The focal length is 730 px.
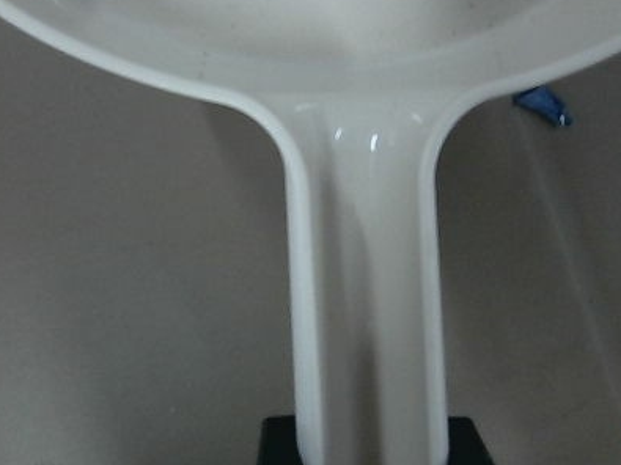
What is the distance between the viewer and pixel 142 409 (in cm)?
25.8

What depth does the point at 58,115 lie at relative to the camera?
259mm

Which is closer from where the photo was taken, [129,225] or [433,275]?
[433,275]

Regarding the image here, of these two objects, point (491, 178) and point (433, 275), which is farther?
point (491, 178)

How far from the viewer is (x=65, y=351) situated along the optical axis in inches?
10.16

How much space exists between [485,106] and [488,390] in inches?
3.94

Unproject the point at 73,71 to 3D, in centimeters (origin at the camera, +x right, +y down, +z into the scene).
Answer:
(-8.5, -5.8, 25.9)

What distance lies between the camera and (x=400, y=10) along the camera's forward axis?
0.208 metres

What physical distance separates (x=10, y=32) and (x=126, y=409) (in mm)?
141

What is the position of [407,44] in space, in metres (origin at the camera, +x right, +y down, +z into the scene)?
(0.028, -0.054, 0.208)

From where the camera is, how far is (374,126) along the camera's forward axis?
157mm

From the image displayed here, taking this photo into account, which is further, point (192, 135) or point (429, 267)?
point (192, 135)

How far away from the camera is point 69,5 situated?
194mm

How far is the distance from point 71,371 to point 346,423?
14.3 centimetres

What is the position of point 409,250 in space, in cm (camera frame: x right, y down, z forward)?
(2.0, 0.4, 15.0)

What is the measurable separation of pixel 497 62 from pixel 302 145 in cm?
5.7

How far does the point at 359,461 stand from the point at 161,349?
0.128 meters

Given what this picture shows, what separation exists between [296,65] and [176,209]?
81 millimetres

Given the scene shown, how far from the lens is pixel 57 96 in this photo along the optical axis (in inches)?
10.18

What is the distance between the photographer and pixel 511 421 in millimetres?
256

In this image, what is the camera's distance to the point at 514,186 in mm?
258
